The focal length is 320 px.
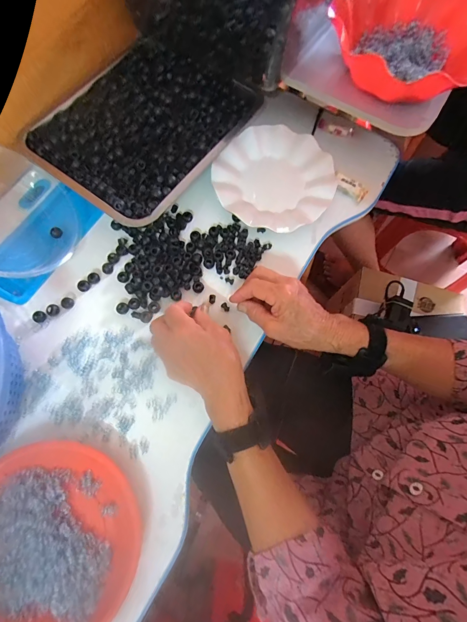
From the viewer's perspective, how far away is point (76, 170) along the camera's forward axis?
1.460 feet

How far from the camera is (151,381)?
403mm

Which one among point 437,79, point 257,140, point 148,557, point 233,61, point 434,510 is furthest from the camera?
point 257,140

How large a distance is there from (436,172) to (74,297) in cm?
73.3

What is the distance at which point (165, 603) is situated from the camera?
0.822 metres

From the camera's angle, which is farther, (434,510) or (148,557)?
(148,557)

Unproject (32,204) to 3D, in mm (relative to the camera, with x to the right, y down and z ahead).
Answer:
(-306, -163, 484)

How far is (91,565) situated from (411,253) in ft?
4.112

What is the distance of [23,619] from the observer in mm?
320

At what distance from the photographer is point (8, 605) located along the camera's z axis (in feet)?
1.040

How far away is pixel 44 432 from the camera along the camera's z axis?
378 mm

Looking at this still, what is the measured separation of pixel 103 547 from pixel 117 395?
158 millimetres

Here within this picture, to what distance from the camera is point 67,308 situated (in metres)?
0.423

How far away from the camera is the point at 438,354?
36.4 cm

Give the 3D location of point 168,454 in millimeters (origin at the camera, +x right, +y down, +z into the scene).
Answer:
(-78, 172, 380)

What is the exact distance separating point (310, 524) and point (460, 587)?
0.123 m

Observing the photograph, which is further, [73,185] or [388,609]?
[73,185]

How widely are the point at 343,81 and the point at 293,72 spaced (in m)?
0.078

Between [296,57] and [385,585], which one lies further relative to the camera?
[296,57]

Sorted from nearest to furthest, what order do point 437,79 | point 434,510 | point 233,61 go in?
point 434,510 → point 437,79 → point 233,61

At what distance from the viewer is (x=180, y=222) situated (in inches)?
18.08

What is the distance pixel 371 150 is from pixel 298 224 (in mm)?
199

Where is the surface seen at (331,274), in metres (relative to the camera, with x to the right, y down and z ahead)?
(0.346, -0.128, 1.121)
